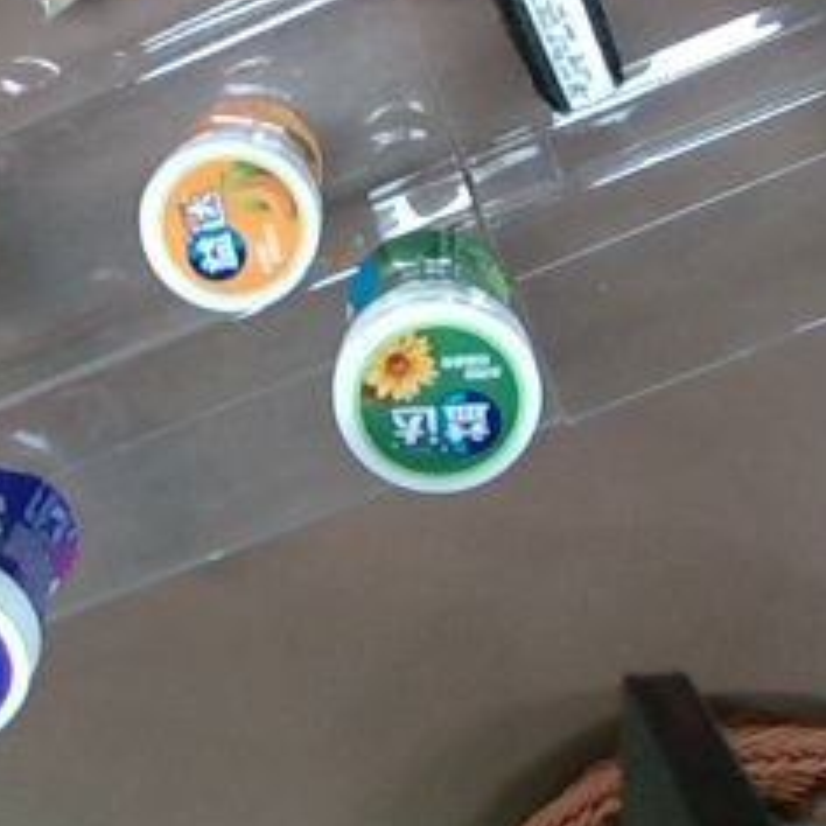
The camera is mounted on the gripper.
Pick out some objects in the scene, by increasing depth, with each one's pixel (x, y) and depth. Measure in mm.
white round-lidded bottle: [435, 372]; 354 mm
white round-lidded bottle: [229, 222]; 415 mm

